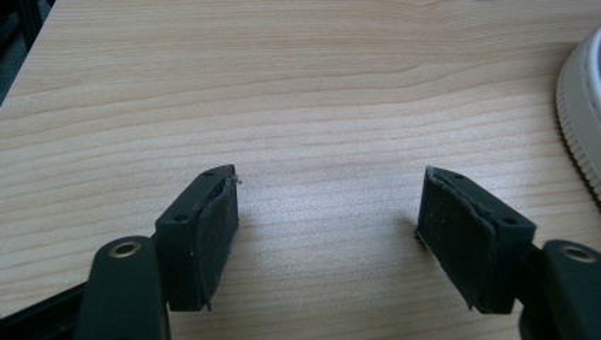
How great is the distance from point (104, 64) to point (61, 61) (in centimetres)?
2.1

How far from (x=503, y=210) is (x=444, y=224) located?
16mm

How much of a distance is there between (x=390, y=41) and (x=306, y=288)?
4.97 inches

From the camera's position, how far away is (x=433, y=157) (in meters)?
0.121

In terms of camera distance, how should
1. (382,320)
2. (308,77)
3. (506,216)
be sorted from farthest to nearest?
(308,77)
(382,320)
(506,216)

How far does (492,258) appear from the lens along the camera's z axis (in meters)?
0.063

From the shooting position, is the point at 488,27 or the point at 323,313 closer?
the point at 323,313

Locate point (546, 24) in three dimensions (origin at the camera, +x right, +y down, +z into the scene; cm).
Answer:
(13.2, -7.8, 16.4)

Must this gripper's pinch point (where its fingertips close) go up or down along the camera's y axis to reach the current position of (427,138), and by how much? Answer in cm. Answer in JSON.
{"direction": "up", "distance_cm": 2.1}

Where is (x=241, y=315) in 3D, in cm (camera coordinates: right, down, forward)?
(-1.8, 4.4, 9.3)

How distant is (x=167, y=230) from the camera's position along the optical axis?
62mm

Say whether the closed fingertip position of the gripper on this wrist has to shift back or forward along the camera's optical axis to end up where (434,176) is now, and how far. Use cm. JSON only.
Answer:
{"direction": "back", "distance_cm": 2.8}

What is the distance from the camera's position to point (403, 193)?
11.4 cm

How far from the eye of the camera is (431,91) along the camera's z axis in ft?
0.456

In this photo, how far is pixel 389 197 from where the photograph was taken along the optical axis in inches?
4.44

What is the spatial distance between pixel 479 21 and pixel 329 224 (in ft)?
0.470

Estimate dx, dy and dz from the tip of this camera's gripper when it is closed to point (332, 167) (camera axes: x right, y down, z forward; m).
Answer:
(0.003, -0.008, 0.005)

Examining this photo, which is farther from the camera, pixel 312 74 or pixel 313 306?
pixel 312 74

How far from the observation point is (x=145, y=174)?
11.7 centimetres

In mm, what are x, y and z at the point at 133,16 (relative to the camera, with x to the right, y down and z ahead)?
(-90, -84, 165)

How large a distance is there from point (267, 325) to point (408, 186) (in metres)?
0.069

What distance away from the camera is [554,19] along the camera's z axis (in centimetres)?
16.6

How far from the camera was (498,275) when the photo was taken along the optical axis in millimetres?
64

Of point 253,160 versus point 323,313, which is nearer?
point 323,313

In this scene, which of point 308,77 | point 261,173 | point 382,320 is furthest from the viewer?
point 308,77

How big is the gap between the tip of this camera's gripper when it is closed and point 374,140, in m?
0.031

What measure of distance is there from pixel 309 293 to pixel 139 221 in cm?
6.4
